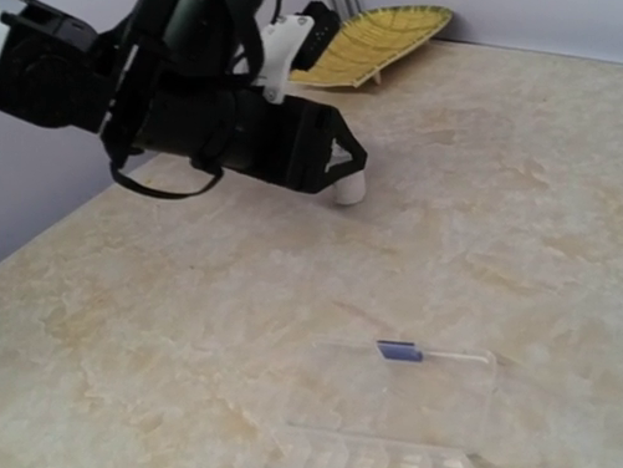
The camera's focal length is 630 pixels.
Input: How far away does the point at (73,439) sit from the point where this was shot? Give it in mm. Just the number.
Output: 433
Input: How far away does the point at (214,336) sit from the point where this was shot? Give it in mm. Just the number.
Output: 476
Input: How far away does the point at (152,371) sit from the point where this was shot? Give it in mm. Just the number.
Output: 467
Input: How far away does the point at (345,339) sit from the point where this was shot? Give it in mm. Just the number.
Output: 432
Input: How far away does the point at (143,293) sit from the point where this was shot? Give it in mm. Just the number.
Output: 554
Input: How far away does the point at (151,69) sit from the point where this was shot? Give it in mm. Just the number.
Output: 368
